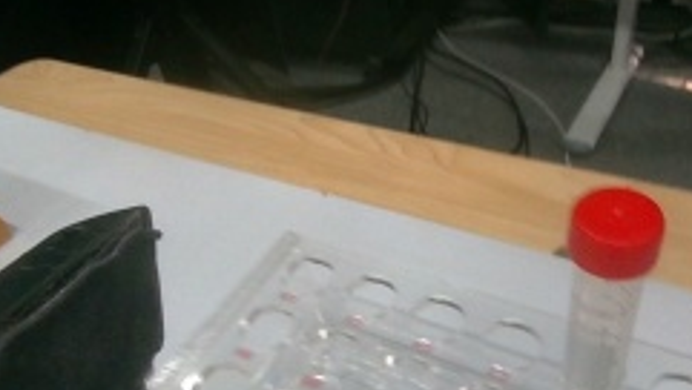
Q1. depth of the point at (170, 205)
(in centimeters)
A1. roughly 37.6 centimeters

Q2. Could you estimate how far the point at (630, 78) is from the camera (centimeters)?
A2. roughly 154.8 centimeters

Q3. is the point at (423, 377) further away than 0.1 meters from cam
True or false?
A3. true

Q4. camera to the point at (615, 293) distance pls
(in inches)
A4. roughly 5.4 inches

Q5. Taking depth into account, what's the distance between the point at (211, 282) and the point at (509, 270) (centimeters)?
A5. roughly 14.8 centimeters

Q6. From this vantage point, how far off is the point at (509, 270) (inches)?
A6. roughly 11.6 inches

